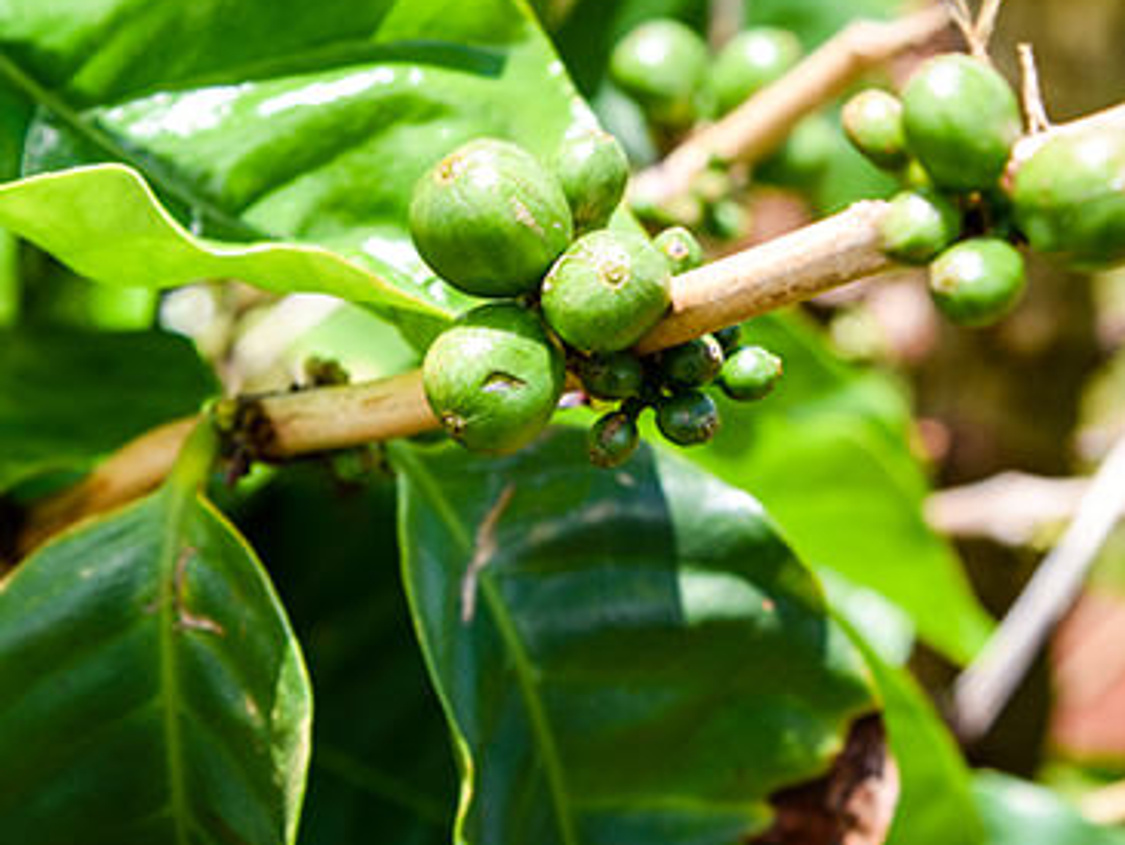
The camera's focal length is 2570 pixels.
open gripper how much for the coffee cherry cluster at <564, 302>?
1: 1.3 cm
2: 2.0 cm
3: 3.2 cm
3
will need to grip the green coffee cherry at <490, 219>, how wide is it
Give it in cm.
1.3 cm
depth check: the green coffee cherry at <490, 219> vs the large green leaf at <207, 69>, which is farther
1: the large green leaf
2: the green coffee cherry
1
